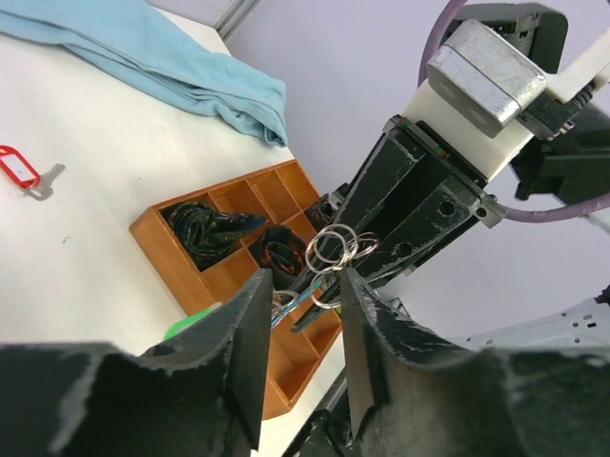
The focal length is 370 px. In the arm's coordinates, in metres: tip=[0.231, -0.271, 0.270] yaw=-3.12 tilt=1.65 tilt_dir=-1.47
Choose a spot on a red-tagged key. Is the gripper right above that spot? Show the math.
Red-tagged key: at (13, 164)
Spot straight below the gripper: (58, 430)
Gap right in the picture ≈ -0.136 m
Gap up in the picture ≈ 0.197 m
Picture right, in the arm's axes = (cos(yaw), sin(yaw)) = (cos(-3.12), sin(-3.12)) = (-1.000, -0.022)
Picture up, in the arm's axes = (-sin(yaw), cos(yaw)) = (0.022, -1.000)
Move = gap right * picture right + gap up * picture up = -0.136 * (-1.000, -0.022) + 0.197 * (0.022, -1.000) = (0.140, -0.194) m
Target = tip + move = (0.231, -0.271) + (0.140, -0.194) = (0.371, -0.465) m
Length of the move = sqrt(0.140^2 + (-0.194)^2) = 0.239 m
Lined up (within 0.02 m)? 0.239 >= 0.02, so no
